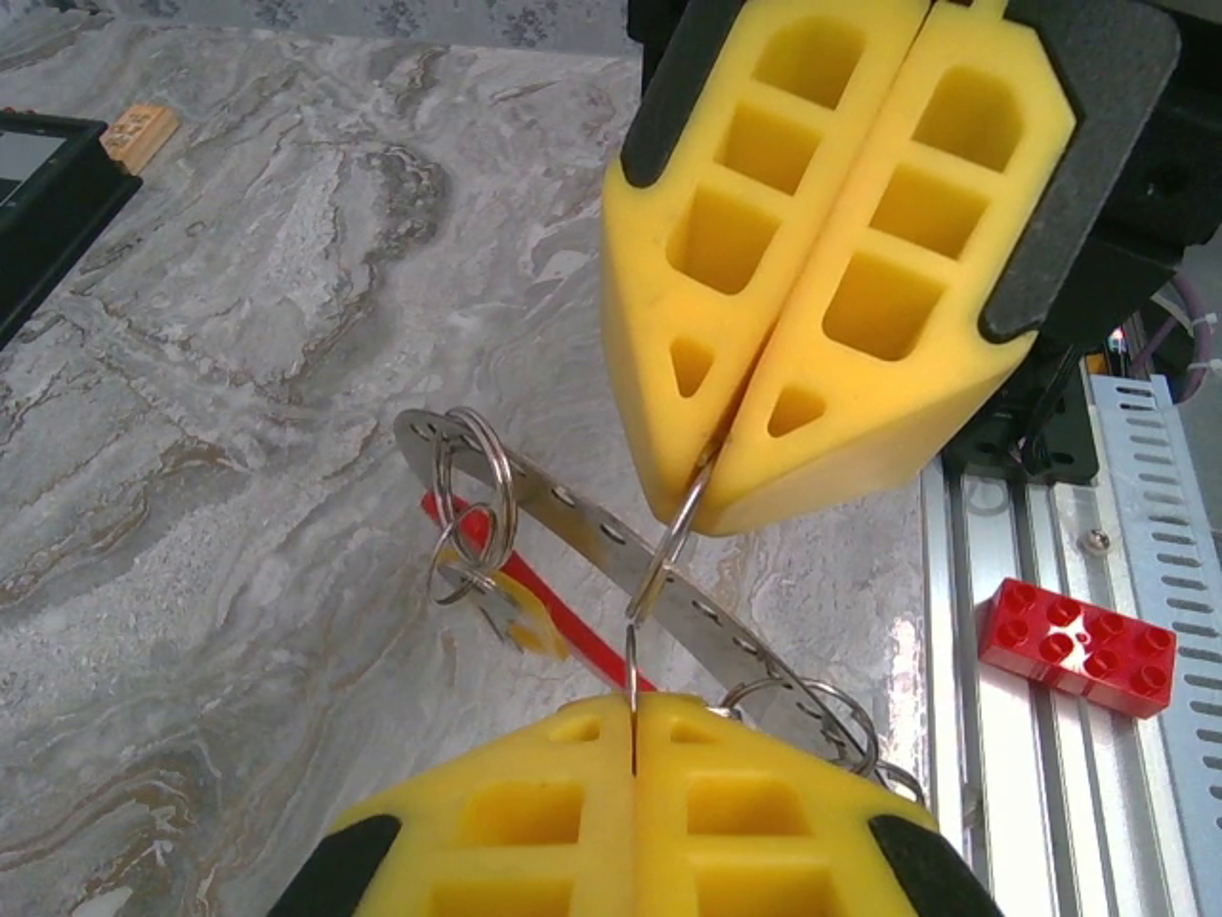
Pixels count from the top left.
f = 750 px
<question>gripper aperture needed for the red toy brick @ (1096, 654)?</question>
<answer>about 36 millimeters</answer>
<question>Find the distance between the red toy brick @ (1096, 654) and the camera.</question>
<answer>about 288 millimeters</answer>
